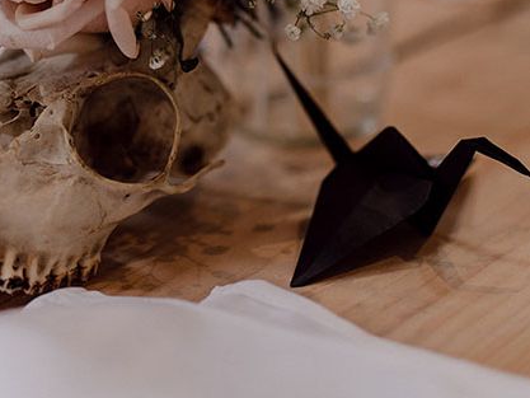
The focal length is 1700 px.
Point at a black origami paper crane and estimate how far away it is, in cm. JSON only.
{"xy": [378, 192], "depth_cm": 61.8}
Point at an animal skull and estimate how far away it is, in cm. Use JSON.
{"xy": [29, 163], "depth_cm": 56.9}
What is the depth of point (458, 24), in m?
0.867
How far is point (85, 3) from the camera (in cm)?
56.2
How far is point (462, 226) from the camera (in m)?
0.626
